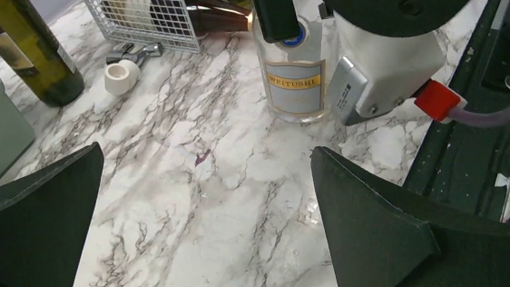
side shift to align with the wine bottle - right 3.2in
